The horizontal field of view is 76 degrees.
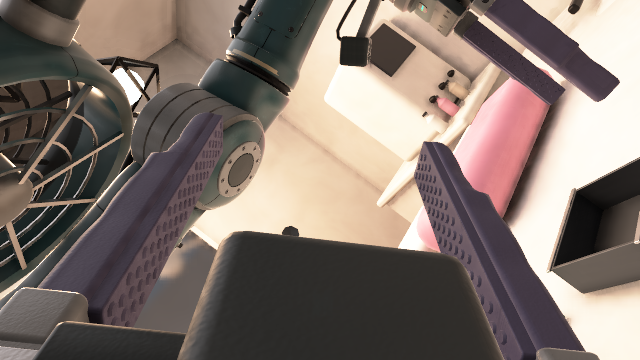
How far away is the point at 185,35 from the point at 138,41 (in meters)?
0.432

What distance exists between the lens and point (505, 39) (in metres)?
2.008

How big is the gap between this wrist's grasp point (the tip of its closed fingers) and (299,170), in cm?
312.8

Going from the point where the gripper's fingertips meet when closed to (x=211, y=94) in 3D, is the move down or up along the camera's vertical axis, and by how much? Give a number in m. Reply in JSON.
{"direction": "up", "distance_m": 0.051}

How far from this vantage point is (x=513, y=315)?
88 millimetres

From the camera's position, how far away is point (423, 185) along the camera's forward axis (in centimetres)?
15.6

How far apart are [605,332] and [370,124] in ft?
6.094

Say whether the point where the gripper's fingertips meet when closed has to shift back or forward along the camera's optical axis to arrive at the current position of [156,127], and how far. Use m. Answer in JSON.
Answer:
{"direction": "forward", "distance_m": 0.116}

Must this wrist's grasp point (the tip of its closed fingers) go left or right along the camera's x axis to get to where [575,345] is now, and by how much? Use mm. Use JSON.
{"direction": "right", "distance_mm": 51}

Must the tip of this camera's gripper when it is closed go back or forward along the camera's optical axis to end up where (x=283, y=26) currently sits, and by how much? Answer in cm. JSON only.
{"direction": "forward", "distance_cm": 14.5}

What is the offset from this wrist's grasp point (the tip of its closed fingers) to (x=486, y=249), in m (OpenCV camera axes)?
(0.043, 0.032, -0.061)

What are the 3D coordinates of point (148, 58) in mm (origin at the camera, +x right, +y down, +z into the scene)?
(-1418, -1004, 3363)

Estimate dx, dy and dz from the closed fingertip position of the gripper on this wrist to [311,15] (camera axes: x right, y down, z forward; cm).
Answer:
(-0.7, -11.5, 15.0)

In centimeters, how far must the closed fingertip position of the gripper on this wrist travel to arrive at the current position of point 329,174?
318.8

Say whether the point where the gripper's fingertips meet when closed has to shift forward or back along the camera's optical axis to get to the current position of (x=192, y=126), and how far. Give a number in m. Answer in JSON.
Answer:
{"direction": "back", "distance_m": 0.020}

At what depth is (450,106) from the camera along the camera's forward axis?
1970 millimetres

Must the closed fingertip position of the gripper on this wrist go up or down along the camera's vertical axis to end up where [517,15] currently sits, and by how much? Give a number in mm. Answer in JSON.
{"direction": "up", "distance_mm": 95}

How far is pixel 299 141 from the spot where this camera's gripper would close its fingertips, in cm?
326.8

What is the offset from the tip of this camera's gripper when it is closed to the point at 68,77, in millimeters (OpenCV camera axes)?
(-154, -49, 80)

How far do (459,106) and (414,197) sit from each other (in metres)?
0.557
